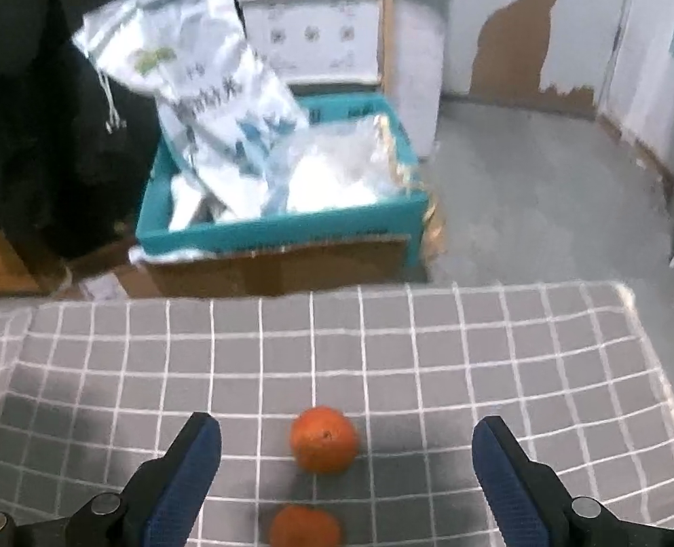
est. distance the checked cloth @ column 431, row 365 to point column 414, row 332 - 3.0 centimetres
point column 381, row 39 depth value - 59.7 centimetres
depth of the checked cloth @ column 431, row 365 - 31.5 centimetres
